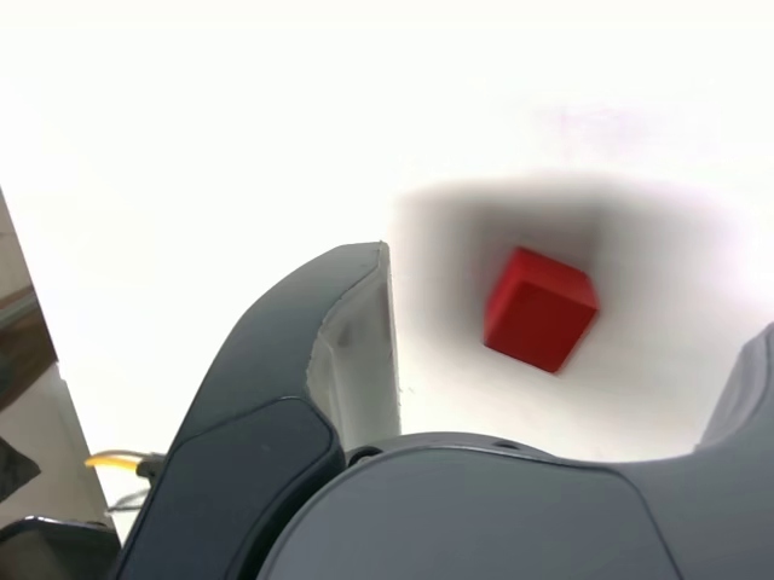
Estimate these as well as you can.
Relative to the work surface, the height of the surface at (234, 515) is 7.9 inches.
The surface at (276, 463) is 7.6 inches above the work surface.
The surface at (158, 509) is 7.9 inches above the work surface.
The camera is 9.2 inches above the work surface.
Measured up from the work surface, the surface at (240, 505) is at 7.8 inches.
